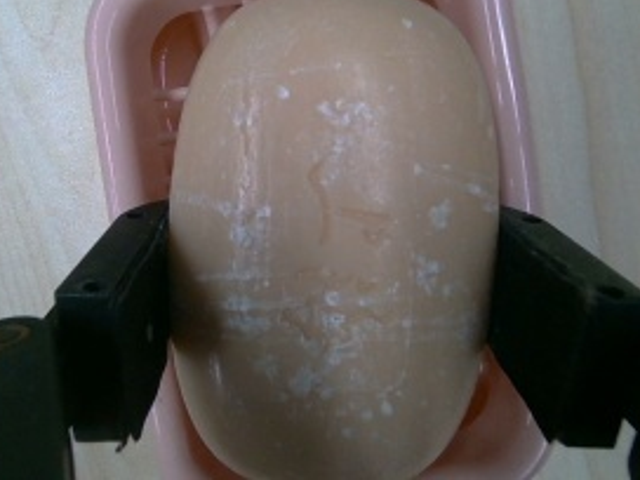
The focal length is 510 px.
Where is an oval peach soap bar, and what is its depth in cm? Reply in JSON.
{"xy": [332, 238], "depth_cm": 7.2}
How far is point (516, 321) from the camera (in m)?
0.08
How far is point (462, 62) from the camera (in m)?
0.08
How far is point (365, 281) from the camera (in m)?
0.07
